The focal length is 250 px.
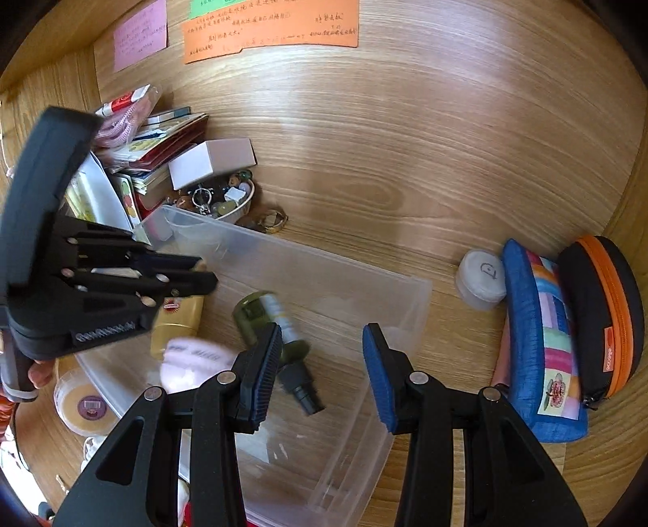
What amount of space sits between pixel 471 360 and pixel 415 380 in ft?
0.528

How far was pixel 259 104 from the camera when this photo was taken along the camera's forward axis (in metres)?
0.218

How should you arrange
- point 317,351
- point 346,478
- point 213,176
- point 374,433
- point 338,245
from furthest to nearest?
1. point 338,245
2. point 213,176
3. point 317,351
4. point 374,433
5. point 346,478

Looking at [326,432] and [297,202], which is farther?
[297,202]

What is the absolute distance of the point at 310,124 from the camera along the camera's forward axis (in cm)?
22.0

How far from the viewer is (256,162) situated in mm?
271

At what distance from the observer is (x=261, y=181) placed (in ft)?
0.944

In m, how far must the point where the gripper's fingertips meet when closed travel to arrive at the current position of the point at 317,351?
0.076

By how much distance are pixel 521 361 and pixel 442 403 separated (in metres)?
0.137

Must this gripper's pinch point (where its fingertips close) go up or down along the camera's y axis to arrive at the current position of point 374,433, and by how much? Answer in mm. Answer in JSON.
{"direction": "down", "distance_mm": 84}

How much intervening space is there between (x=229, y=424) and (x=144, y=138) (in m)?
0.291

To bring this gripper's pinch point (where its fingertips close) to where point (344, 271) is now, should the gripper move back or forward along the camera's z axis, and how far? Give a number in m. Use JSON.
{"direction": "forward", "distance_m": 0.039}

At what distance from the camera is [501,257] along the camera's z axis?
0.224m

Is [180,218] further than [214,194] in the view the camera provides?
No

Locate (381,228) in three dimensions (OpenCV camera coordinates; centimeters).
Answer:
(6.9, -4.6, 27.6)

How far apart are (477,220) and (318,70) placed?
21.8 centimetres

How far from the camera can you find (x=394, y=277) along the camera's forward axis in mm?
155

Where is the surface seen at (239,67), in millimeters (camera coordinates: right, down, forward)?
(-85, -212, 189)

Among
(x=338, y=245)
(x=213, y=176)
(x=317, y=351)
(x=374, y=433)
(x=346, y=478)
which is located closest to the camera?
(x=346, y=478)

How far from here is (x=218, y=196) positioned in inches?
9.70

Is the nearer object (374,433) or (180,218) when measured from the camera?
(374,433)

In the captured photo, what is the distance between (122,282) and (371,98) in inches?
9.22

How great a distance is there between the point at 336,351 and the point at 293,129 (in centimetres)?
21.8

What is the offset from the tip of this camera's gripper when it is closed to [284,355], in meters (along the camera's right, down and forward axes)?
(-0.024, 0.018, 0.021)

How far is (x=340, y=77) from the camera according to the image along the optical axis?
177mm

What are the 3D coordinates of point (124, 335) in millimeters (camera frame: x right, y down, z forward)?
(-90, 30, 86)

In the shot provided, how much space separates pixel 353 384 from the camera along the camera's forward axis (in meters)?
0.179
